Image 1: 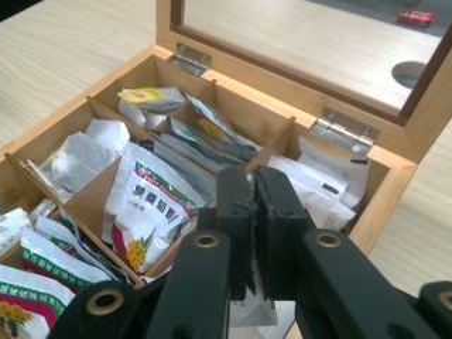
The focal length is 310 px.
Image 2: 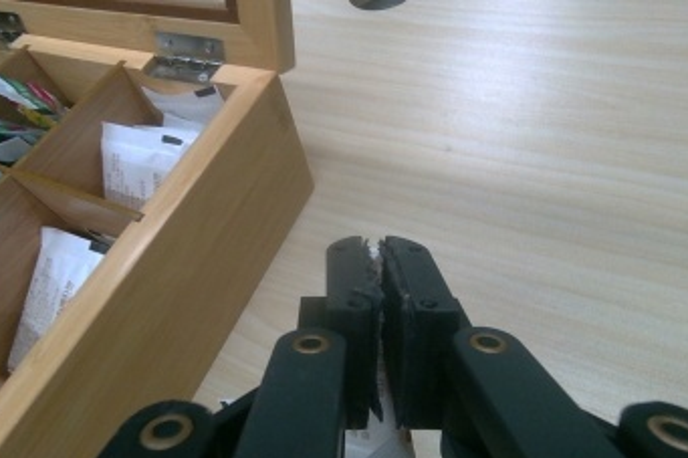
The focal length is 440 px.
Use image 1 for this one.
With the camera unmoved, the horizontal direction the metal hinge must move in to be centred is left.
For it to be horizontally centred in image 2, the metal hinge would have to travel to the right.
